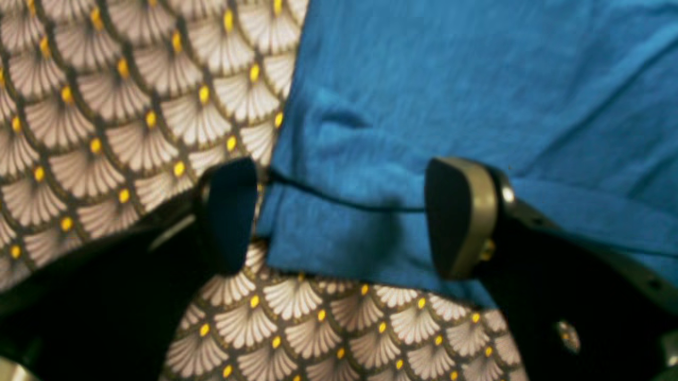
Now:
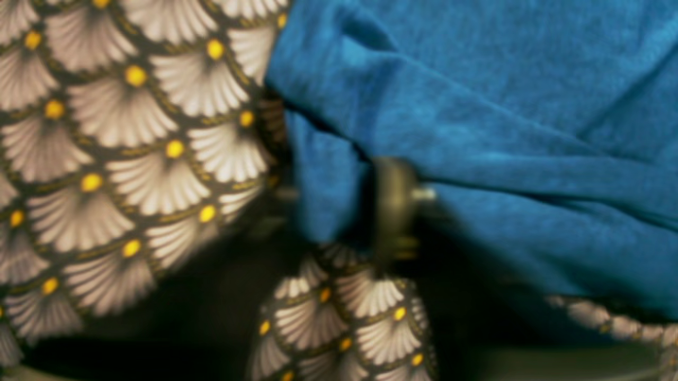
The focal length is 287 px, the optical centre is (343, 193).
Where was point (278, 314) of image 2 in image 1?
[286, 331]
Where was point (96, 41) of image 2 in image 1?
[151, 147]
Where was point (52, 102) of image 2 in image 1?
[124, 191]
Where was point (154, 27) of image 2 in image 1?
[191, 134]
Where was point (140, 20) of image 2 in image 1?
[181, 130]
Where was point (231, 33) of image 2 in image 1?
[243, 131]
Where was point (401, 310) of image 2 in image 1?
[381, 324]
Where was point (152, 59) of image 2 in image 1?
[190, 155]
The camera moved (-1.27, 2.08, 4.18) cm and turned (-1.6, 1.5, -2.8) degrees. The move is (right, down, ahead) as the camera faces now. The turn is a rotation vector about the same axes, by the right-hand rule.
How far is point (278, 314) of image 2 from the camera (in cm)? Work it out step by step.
Match in image 1: (286, 331)
Lens distortion: small
Without the rotation = (286, 331) rotated by (1.6, -1.5, 2.8) degrees = (272, 319)
Parallax in x = 272 - 278 = -6 px, too small to triangulate
Depth ~ 12.4 cm
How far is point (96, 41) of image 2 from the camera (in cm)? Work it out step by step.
Match in image 1: (151, 147)
Lens distortion: small
Without the rotation = (151, 147) rotated by (1.6, -1.5, 2.8) degrees = (142, 128)
Parallax in y = 128 - 41 = 87 px
Pixels from centre = 128 - 193 = -65 px
Depth = (focal length * move down - pixels from centre * move ahead) / parallax = (287 * 2.08 - (-65) * 4.18) / 87 = (596.96 - (-271.7)) / 87 = 868.66 / 87 = 10.0 cm
